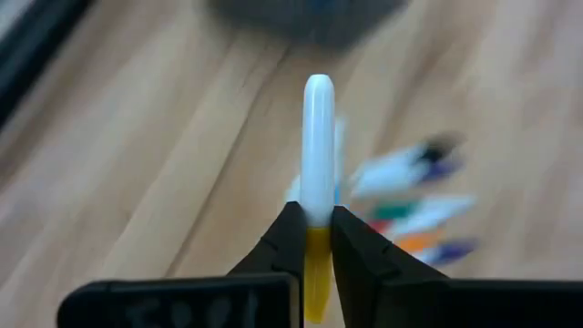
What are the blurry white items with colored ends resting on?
They are resting on a light wooden surface.
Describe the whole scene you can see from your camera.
A white and yellow pen-like object stands out in front of a light wooden surface with visible grain. Behind it, out of focus, several white objects with colored ends such as purple, green, orange and black lie in a loose group. A dark, blurry object sits near the top of the view, and black gripper parts fill the bottom.
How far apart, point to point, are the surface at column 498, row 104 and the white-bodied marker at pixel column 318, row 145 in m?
0.233 m
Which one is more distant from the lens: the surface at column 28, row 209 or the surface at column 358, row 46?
The surface at column 358, row 46
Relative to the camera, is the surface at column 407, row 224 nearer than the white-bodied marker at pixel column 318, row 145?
Nope
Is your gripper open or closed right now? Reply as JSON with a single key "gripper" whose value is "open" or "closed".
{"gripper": "closed"}
